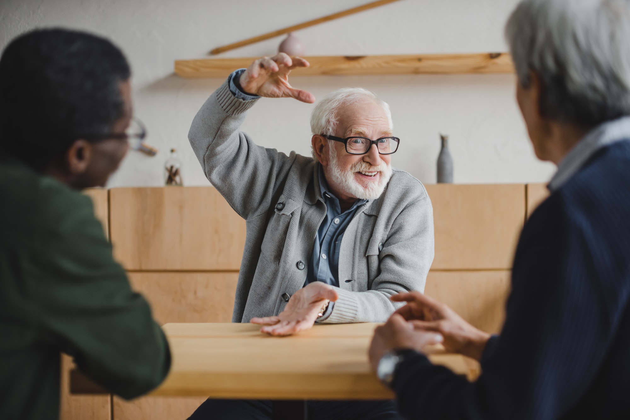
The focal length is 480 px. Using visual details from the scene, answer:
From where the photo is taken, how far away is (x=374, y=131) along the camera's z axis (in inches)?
68.6

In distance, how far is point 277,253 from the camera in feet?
5.34

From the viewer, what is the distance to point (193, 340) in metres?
1.02

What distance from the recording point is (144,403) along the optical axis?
2588 millimetres

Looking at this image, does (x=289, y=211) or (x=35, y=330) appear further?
(x=289, y=211)

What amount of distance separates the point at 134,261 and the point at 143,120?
98cm

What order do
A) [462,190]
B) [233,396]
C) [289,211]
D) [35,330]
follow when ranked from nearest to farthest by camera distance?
[35,330]
[233,396]
[289,211]
[462,190]

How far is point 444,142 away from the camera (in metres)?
2.91

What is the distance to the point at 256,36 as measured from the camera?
3.12 m

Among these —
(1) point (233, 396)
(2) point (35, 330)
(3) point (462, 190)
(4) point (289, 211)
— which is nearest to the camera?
(2) point (35, 330)

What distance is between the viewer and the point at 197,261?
2719 mm

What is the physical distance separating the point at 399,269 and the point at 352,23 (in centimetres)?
212

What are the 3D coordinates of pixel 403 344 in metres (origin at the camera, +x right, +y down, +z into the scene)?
(0.15, 0.23, 0.83)

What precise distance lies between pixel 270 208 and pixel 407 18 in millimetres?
1958

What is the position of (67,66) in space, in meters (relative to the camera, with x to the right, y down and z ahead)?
(-0.34, -0.20, 0.67)

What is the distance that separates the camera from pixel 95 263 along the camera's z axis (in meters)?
0.63

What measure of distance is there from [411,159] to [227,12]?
1.51 m

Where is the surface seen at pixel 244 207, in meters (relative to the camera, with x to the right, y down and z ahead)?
(-0.25, -0.01, 1.73)

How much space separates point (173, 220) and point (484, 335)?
6.93 ft

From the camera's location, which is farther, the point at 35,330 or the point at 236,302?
the point at 236,302

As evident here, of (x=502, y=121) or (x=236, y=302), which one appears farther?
(x=502, y=121)

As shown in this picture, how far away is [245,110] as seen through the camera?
1546mm

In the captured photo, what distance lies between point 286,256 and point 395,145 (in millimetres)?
1485
